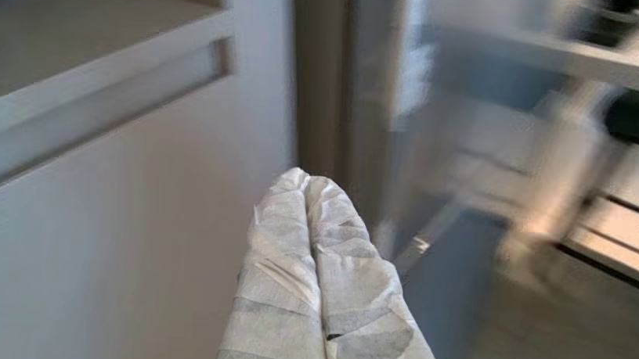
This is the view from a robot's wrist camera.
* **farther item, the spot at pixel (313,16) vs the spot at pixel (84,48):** the spot at pixel (313,16)
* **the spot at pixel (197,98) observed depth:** 370 mm
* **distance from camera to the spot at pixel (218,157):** 413 mm
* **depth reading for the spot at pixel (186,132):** 373 mm
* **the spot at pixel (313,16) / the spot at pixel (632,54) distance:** 753 mm
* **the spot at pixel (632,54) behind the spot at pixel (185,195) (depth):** 572 mm
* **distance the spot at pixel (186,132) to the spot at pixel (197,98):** 26 mm
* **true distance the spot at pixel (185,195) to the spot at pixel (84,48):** 138 mm
